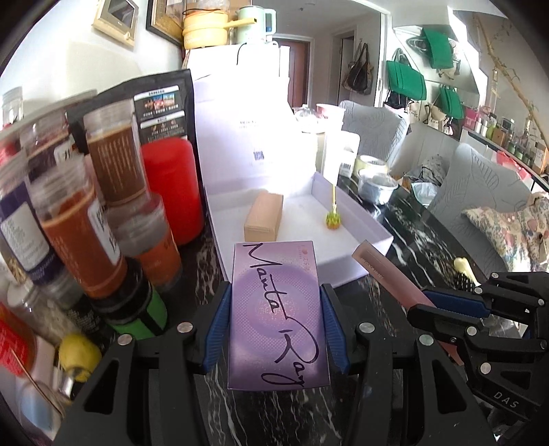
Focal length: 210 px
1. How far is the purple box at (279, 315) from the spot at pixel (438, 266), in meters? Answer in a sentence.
The Euclidean distance from the purple box at (279, 315) to the spot at pixel (438, 266) measures 0.342 m.
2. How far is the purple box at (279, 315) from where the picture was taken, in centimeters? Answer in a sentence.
The purple box at (279, 315) has a depth from the camera of 10.3 cm.
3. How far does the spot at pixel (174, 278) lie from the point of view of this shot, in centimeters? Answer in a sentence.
The camera is separated from the spot at pixel (174, 278) by 24.8 cm.
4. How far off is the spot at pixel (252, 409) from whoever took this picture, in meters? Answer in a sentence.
Relative to the camera, the spot at pixel (252, 409) sits at a depth of 0.144 m.
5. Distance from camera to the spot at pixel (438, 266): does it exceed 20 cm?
Yes.
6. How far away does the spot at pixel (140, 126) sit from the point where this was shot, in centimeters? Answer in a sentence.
Along the camera's viewing axis, the spot at pixel (140, 126) is 26.3 cm out.
